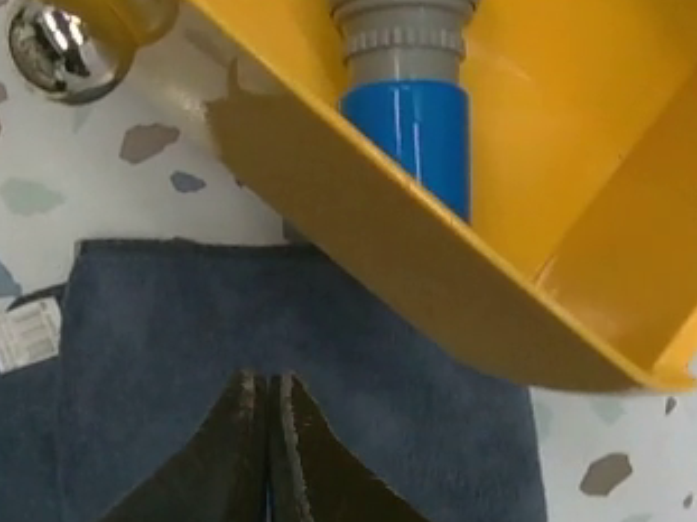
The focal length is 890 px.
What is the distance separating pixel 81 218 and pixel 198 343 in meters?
0.06

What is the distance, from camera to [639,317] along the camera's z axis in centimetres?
15.2

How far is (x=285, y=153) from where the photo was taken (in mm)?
153

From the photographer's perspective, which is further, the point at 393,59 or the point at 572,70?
the point at 572,70

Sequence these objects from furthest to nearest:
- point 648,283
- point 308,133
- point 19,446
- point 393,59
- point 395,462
point 395,462 > point 19,446 > point 393,59 > point 648,283 > point 308,133

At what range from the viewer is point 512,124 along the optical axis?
209mm

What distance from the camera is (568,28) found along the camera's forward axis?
21.3 centimetres

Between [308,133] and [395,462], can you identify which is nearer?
[308,133]

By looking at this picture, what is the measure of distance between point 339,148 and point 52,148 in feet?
0.60

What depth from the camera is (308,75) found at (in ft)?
0.66

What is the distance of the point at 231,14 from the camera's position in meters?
0.20

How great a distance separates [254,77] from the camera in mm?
130

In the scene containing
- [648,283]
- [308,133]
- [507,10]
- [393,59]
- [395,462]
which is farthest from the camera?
[395,462]

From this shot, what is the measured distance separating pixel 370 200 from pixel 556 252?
7.8cm

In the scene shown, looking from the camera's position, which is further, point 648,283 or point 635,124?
point 635,124

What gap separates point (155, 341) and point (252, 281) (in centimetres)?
3.6

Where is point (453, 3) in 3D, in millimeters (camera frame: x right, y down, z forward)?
(21, -52, 181)

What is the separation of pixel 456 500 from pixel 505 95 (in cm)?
14.3

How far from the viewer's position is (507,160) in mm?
208

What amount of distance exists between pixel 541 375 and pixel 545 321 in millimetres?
30

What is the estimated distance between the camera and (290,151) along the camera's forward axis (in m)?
0.15

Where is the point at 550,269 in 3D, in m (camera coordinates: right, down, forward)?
(0.045, 0.002, 0.204)

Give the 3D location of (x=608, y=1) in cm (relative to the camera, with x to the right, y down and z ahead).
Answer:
(6.1, -6.2, 21.5)
